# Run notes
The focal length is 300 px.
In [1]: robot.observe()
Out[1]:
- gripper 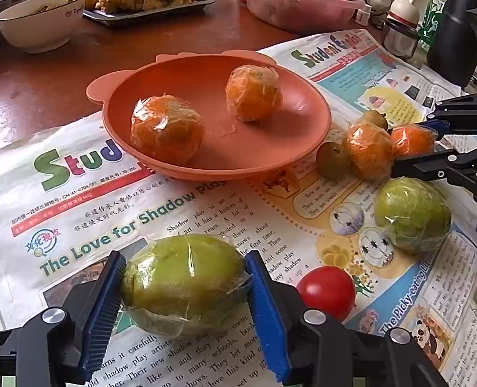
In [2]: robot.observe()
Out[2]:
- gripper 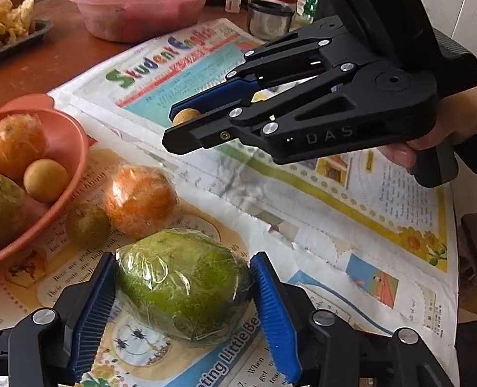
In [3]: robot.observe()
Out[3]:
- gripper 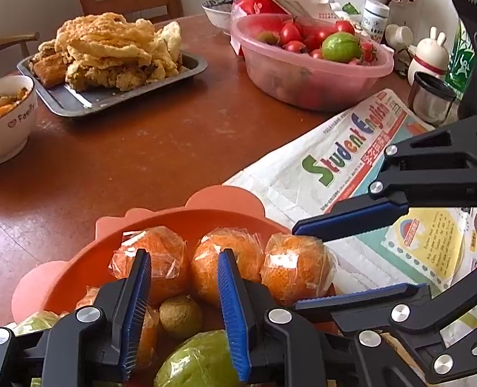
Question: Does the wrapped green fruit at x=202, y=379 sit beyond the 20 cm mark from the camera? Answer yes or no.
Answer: no

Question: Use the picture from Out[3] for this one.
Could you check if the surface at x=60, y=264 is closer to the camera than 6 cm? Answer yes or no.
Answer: no

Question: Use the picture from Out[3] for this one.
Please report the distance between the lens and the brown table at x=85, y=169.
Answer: approx. 23.4 cm

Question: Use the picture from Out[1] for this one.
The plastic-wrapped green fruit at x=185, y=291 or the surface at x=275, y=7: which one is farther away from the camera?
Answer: the surface at x=275, y=7

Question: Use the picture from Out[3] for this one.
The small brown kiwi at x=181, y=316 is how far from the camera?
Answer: approx. 13.5 cm

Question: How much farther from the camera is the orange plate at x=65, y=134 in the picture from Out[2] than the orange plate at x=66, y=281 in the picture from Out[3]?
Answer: 3.5 cm

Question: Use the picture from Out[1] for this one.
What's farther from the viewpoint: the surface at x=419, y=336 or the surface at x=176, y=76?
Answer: the surface at x=176, y=76

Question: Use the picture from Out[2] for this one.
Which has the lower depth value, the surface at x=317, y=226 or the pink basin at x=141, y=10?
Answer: the surface at x=317, y=226

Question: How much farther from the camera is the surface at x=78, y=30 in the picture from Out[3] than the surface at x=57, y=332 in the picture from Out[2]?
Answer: 22.0 cm

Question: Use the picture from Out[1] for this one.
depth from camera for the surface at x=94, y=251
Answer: approx. 13.2 cm

